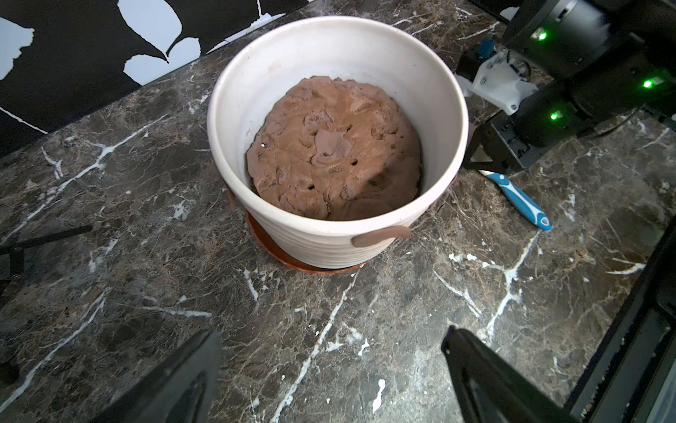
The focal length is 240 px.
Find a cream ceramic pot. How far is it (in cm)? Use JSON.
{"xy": [328, 241], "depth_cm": 15.4}
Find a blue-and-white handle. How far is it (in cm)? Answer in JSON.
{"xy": [519, 199], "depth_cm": 33.2}
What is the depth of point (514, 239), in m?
0.328
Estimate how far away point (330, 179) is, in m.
0.206
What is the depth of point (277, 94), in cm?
23.8
